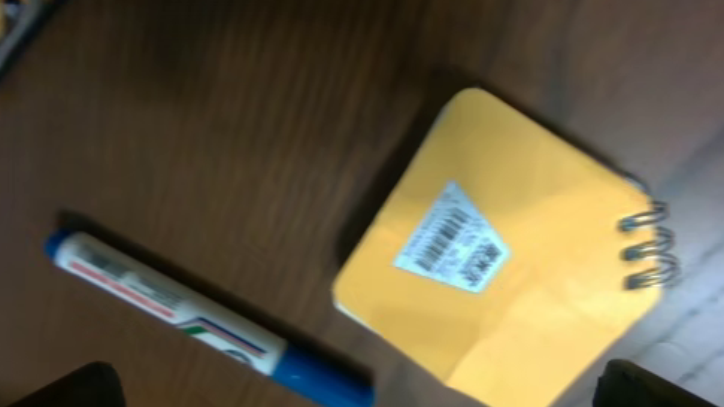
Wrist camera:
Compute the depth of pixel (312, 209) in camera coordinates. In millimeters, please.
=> Roughly 168 mm from the viewpoint.
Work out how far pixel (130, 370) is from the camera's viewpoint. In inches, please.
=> Around 8.3 in.
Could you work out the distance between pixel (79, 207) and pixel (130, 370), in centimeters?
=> I get 7.7 cm.
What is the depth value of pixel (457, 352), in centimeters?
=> Pixel (457, 352) sits about 15.0 cm away.
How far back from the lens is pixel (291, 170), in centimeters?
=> I'd say 16.5 cm.
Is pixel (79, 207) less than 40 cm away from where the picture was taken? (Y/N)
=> Y.
